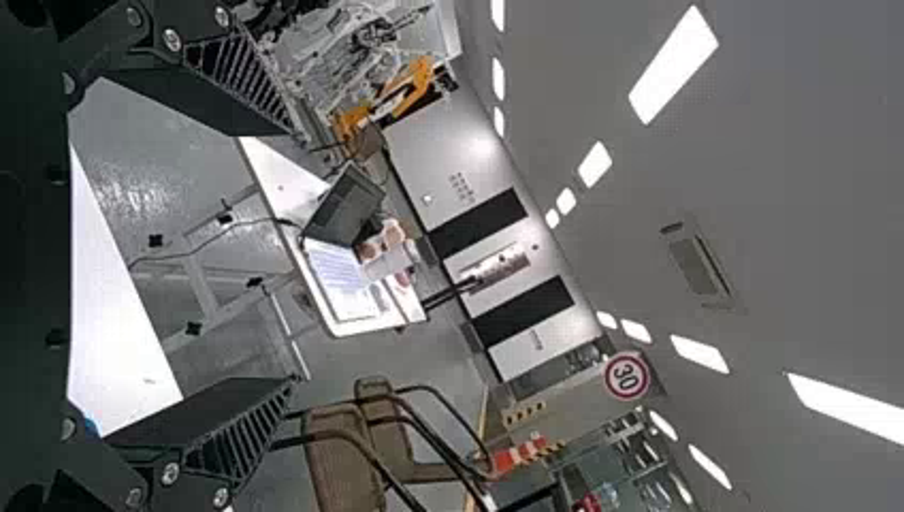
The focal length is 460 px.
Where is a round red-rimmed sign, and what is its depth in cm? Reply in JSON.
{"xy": [625, 370], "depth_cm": 463.5}
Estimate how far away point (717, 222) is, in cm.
348.6
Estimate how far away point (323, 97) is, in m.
5.414
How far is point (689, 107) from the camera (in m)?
3.087
